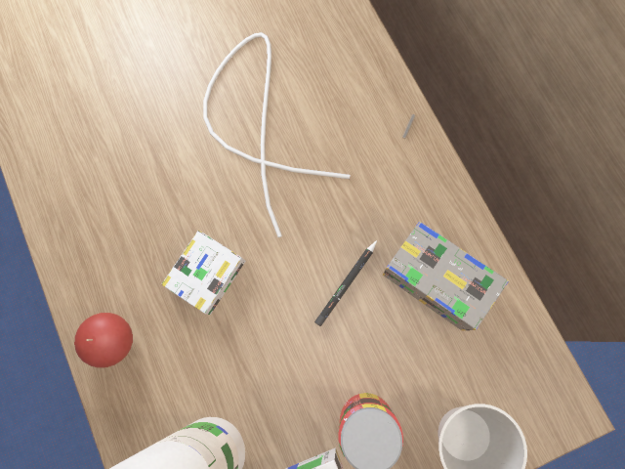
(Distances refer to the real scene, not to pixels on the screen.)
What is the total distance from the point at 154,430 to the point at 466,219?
487mm

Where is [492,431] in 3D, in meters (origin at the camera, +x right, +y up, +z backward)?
(0.215, -0.235, -0.601)

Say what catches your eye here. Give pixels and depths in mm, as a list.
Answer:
- box (203, 273): 647 mm
- pen (345, 284): 651 mm
- cup (480, 439): 609 mm

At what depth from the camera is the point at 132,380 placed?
0.66 meters

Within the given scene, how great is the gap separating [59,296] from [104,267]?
0.234 feet

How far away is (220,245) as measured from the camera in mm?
653

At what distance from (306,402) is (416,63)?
1.07m

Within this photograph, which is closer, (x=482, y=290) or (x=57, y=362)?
(x=482, y=290)

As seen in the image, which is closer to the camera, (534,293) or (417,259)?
(417,259)

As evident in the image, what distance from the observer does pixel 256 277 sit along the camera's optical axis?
67.2 centimetres

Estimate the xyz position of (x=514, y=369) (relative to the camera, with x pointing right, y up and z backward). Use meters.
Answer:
(0.251, -0.168, -0.627)

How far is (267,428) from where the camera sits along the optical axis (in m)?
0.63

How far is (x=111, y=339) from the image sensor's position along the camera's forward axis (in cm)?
61.0

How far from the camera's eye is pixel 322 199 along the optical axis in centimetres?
68.7

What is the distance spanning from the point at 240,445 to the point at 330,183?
354 mm

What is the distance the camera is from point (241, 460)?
0.61m

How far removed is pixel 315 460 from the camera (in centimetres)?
59.4

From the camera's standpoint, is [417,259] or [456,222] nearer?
[417,259]
